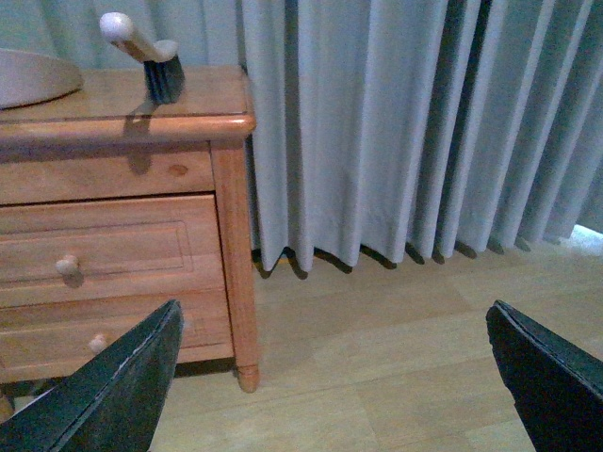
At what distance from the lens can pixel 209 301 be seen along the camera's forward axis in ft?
1.77

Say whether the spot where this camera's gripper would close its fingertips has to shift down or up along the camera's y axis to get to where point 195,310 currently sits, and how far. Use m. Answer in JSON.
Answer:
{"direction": "down", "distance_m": 0.094}

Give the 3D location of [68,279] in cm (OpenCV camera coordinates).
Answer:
(-30.3, 6.3, 48.3)

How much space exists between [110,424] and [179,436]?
640 mm

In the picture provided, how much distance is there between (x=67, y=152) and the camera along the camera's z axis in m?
0.41

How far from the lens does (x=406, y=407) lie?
680 millimetres

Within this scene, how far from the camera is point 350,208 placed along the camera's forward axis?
2.871 feet

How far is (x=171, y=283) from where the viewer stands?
51.5 cm

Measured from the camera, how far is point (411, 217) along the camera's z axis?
36.79 inches

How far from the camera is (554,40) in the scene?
30.26 inches

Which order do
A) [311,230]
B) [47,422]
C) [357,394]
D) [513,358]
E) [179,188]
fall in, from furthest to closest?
1. [311,230]
2. [357,394]
3. [179,188]
4. [513,358]
5. [47,422]

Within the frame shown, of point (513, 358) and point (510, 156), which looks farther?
point (510, 156)

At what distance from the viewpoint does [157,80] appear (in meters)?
0.47

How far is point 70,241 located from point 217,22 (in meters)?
0.48

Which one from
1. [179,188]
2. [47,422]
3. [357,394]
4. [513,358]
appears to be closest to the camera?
[47,422]

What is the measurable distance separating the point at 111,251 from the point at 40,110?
0.594ft

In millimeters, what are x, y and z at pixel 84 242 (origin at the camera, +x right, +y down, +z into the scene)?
(-269, 15, 462)

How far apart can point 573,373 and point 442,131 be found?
80.7 centimetres

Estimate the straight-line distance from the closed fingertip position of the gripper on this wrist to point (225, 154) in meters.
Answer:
0.36

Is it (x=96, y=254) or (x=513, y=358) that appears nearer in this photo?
(x=513, y=358)

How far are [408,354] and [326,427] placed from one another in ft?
0.82

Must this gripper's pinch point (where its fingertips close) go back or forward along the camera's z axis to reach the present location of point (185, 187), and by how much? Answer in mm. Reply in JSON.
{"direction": "forward", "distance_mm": 353}

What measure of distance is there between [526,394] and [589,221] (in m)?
1.16

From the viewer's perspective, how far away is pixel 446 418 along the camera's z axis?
66.1cm

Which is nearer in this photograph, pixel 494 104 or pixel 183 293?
pixel 183 293

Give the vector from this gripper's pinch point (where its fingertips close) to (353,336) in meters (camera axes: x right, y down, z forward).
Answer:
(0.108, 0.213, 0.730)

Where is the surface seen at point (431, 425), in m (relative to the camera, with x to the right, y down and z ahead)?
(0.226, 0.340, 0.650)
